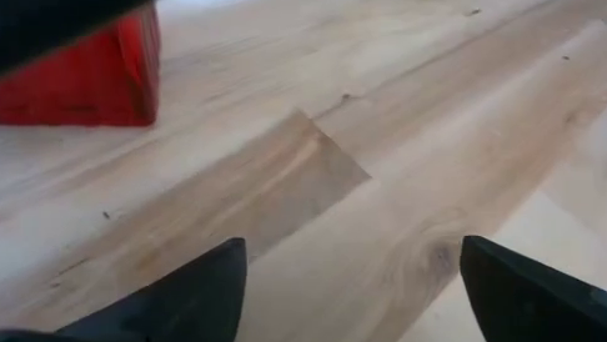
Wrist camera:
Estimate the true distance between the spot at pixel (449, 241) and the red vase at (83, 75).
around 12.8 centimeters
Could you check which is nearer to the camera, the red vase at (83, 75) or the spot at pixel (561, 307)?
the spot at pixel (561, 307)
How far does the camera sit from the spot at pixel (332, 136)?
around 15.7 centimeters
Verify: the spot at pixel (386, 110) has smaller depth from the camera than the spot at pixel (449, 241).
no
Find which of the spot at pixel (159, 246) and the spot at pixel (601, 124) lies farther from the camera.
the spot at pixel (601, 124)
